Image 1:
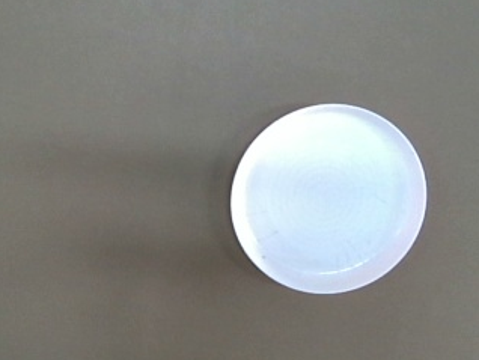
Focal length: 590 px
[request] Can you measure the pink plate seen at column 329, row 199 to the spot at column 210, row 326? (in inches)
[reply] 7.0
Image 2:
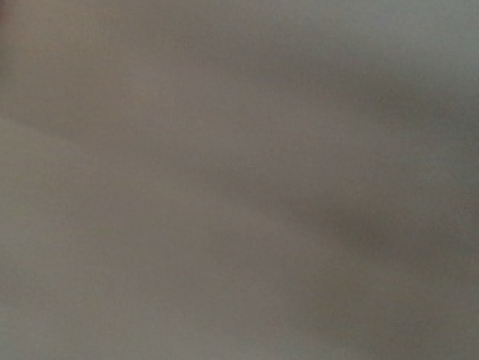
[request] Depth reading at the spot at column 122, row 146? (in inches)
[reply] 22.5
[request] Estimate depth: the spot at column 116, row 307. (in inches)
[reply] 25.2
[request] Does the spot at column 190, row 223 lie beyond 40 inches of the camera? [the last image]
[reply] no
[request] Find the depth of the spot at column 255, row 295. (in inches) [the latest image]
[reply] 22.8
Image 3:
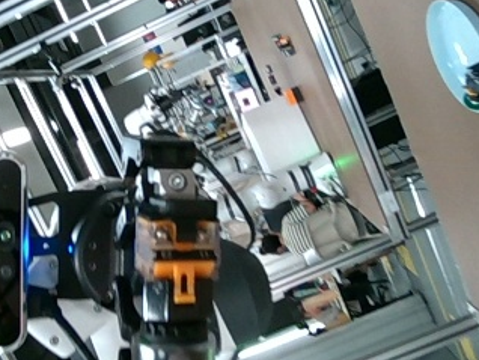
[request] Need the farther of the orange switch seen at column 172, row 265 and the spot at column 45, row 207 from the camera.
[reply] spot at column 45, row 207
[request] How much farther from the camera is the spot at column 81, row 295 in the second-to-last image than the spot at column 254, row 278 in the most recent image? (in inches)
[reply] 5.0
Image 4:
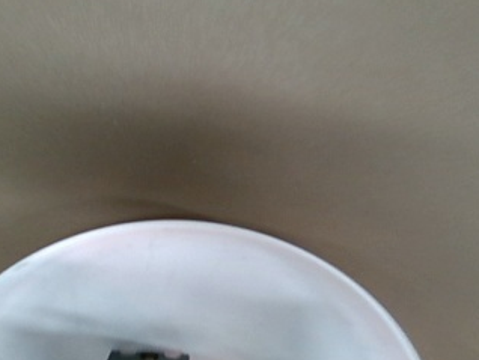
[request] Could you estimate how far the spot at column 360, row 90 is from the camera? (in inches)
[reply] 7.8
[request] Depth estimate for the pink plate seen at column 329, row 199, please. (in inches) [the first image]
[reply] 22.7
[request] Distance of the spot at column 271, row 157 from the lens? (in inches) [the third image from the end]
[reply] 20.8
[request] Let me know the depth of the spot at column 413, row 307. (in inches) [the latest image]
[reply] 8.5
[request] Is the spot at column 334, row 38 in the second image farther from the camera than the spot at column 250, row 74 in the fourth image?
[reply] yes
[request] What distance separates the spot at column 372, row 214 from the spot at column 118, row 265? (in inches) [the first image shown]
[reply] 10.1
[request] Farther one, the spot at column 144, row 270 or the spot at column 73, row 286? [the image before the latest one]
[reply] spot at column 73, row 286
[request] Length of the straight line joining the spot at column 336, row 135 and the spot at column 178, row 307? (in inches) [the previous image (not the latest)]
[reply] 86.8
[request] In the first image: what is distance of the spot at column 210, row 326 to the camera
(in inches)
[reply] 23.6
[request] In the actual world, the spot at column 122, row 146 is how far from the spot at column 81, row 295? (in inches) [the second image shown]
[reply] 7.6
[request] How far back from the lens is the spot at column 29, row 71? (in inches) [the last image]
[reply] 7.4
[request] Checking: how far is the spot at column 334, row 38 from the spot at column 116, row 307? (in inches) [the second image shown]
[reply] 14.6
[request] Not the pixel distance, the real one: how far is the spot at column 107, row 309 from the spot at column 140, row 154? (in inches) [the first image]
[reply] 6.5
